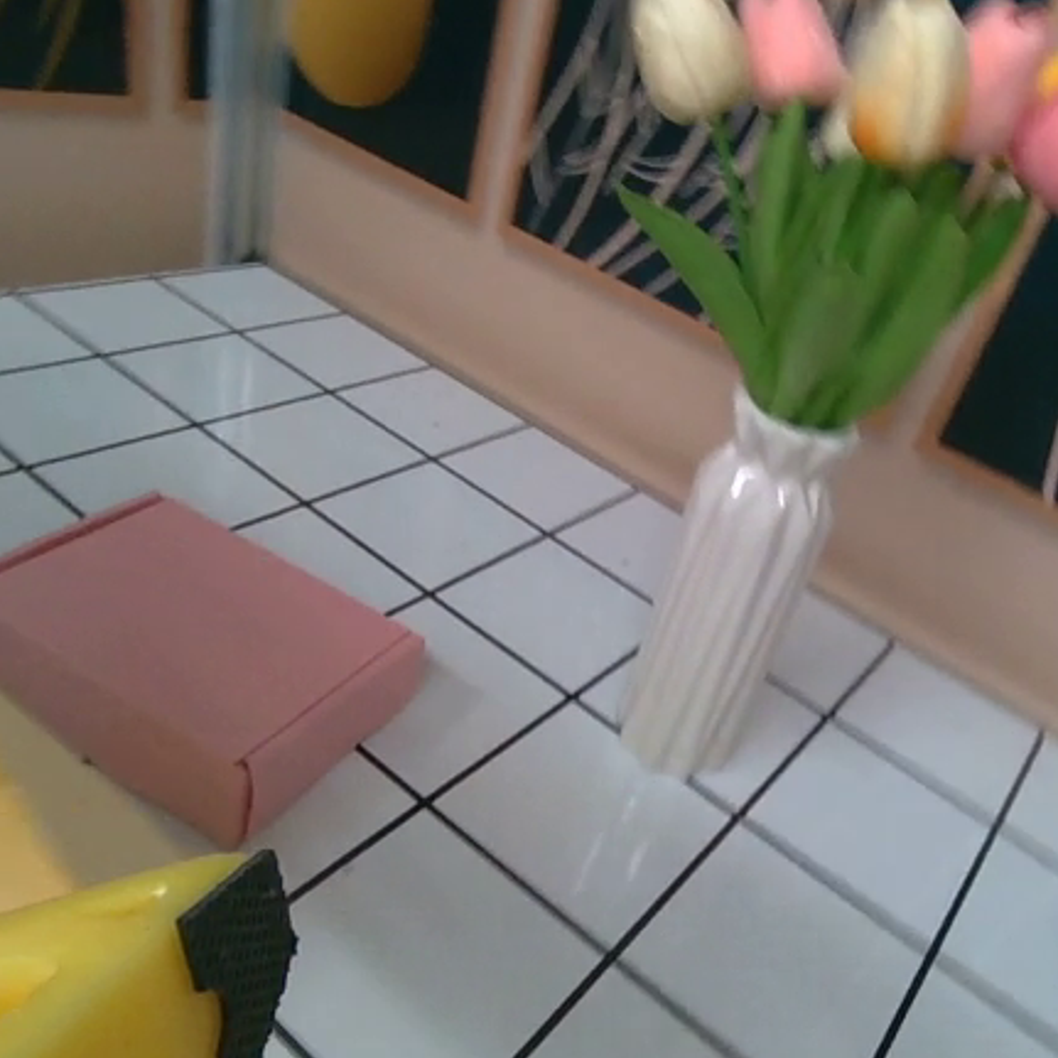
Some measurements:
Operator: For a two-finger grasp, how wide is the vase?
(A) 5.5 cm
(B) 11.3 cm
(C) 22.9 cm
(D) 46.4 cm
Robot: (A) 5.5 cm
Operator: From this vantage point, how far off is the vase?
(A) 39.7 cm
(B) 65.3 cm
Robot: (A) 39.7 cm
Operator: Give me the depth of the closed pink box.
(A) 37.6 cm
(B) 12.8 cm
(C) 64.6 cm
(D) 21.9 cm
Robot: (A) 37.6 cm
